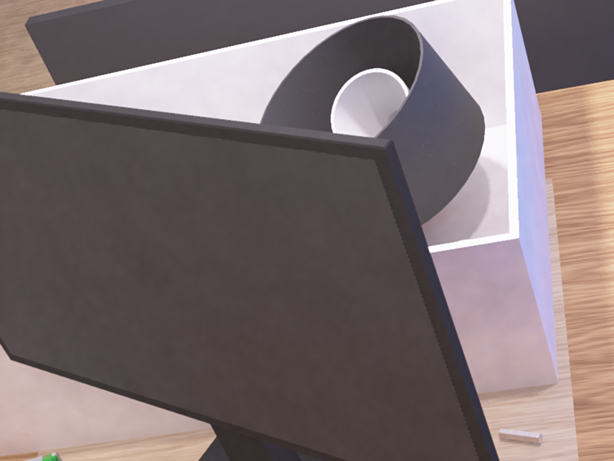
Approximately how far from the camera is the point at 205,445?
1138mm

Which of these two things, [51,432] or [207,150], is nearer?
[207,150]

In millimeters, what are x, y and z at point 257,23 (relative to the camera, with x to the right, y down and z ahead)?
(-61, -254, 1506)

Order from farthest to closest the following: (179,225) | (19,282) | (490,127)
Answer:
(490,127)
(19,282)
(179,225)

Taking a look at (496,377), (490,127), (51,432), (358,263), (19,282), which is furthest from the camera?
(490,127)

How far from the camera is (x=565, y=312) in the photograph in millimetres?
1124

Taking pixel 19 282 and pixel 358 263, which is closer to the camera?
pixel 358 263

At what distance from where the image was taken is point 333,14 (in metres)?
1.48

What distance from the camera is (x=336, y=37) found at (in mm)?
1255

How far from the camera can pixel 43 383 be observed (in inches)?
44.73

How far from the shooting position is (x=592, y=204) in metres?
1.23

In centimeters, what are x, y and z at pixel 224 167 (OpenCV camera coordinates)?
(-4.8, -3.6, 71.1)

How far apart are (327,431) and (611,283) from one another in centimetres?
39.0

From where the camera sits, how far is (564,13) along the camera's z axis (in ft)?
4.72

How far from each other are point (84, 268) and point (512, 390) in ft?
1.31

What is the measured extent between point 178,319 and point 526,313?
30.7 centimetres

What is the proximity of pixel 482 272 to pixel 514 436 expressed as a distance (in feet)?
0.48

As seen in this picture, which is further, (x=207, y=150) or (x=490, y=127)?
(x=490, y=127)

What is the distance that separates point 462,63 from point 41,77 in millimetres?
2770

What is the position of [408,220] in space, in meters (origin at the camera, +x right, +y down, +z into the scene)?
(0.054, -0.005, 0.651)

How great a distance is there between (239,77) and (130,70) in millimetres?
125

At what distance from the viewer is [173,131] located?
716 millimetres

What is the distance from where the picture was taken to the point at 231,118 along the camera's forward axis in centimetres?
140.3
